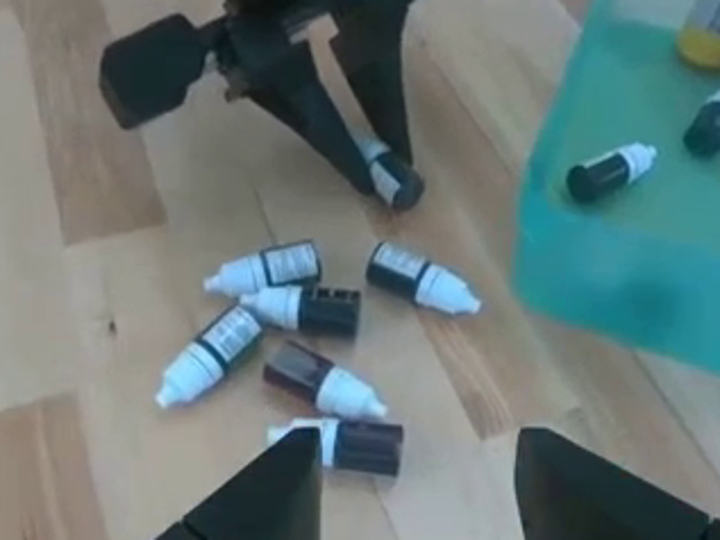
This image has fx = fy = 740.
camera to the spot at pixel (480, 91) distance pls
~40.7 cm

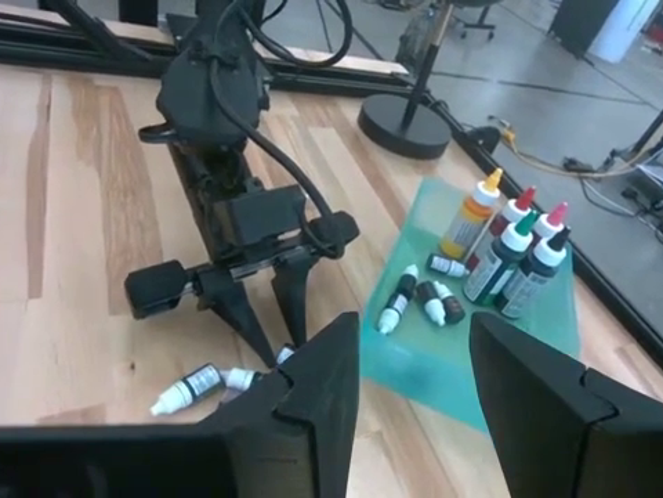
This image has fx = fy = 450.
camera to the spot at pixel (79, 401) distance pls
~31.5 cm

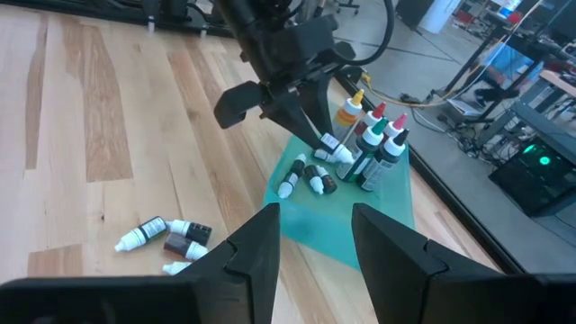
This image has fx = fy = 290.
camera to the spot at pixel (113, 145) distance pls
~36.8 cm

